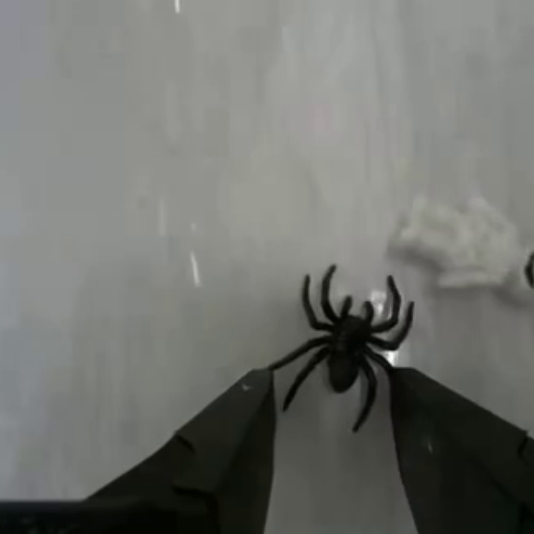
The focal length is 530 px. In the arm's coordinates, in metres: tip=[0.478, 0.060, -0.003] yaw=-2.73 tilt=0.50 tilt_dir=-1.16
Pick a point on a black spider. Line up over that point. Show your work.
Black spider: pixel (344, 343)
Spot straight below the gripper: (335, 392)
Gap right in the image ≈ 0.002 m
Gap up in the image ≈ 0.010 m
Image right, in the arm's axes = (cos(yaw), sin(yaw)) = (cos(-2.73), sin(-2.73)) = (-0.916, -0.400)
Image up, in the arm's axes = (-sin(yaw), cos(yaw)) = (0.400, -0.916)
Move = gap right · image right + gap up · image up = 0.002 · (-0.916, -0.400) + 0.010 · (0.400, -0.916) = (0.002, -0.010) m
New position = tip + move = (0.478, 0.060) + (0.002, -0.010) = (0.480, 0.050) m
Length of the move = √(0.002² + (-0.010)²) = 0.010 m
Lined up before the move (within 0.02 m)? 0.010 < 0.02, so yes
